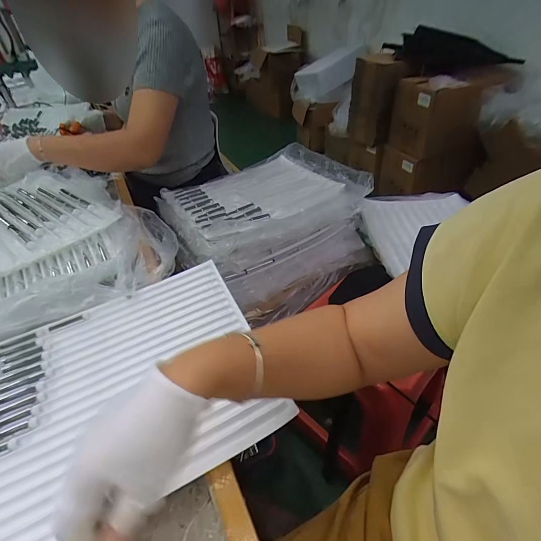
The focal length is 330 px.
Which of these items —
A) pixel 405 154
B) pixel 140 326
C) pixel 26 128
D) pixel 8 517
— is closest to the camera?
pixel 8 517

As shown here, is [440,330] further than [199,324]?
No

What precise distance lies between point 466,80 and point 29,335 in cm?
193.5

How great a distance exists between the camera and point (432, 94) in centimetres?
151.2

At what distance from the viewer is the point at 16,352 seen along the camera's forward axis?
19.20 inches

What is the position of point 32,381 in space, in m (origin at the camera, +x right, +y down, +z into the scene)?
(-0.323, 0.151, 0.446)

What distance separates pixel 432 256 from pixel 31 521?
1.485ft

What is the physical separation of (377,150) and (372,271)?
4.715 feet

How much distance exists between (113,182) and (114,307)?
0.533m

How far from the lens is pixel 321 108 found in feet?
8.443

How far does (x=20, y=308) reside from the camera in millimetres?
505

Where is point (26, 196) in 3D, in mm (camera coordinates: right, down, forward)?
(-603, -183, 811)

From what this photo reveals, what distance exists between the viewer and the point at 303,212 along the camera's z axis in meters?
0.843

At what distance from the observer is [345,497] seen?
1.332 feet

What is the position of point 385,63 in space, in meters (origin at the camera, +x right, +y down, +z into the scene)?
(0.652, -1.174, 1.855)

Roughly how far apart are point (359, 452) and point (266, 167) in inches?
33.87

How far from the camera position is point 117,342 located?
0.492 m

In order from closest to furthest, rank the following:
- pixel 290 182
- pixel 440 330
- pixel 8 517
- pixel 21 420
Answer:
pixel 440 330
pixel 8 517
pixel 21 420
pixel 290 182

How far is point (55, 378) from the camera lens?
0.450 metres

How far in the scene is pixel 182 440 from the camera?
218 millimetres

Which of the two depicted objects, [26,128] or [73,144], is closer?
[73,144]

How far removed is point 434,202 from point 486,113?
2.898 feet

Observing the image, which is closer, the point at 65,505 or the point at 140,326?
the point at 65,505
